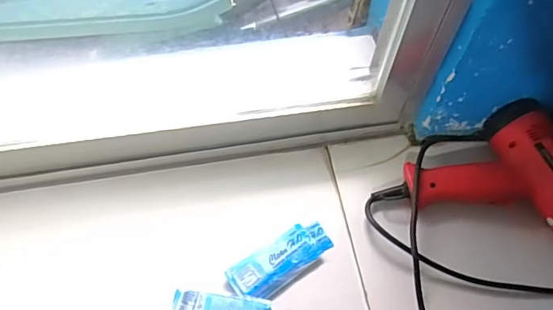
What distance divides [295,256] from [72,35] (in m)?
0.32

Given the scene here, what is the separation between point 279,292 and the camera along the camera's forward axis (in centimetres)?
54.0

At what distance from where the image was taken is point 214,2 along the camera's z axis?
43.1 cm

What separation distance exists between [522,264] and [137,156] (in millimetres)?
480

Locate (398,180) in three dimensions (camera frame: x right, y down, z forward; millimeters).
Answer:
(150, 32, 605)

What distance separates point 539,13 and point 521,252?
270 mm

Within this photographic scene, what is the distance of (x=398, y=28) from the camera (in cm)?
48.8

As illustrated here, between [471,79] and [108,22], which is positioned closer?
[108,22]

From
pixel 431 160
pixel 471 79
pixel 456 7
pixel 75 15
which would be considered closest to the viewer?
pixel 75 15

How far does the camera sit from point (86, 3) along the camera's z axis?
0.41 metres

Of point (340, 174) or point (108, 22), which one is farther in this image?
point (340, 174)

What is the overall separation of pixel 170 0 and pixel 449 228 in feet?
1.31

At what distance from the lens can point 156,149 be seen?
2.029 ft

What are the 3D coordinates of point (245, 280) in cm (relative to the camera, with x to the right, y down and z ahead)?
(-3.4, 13.9, 53.8)

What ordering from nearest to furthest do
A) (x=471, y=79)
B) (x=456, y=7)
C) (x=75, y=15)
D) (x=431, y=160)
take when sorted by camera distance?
1. (x=75, y=15)
2. (x=456, y=7)
3. (x=471, y=79)
4. (x=431, y=160)

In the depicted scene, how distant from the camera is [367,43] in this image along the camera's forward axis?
754 mm

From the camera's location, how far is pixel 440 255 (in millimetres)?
573

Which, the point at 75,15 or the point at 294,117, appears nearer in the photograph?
the point at 75,15

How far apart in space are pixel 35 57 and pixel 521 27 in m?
0.46

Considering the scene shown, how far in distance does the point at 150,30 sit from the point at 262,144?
241mm

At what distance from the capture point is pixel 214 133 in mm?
624

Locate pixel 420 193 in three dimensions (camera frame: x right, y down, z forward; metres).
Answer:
(0.169, 0.046, 0.573)

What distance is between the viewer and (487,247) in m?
0.58
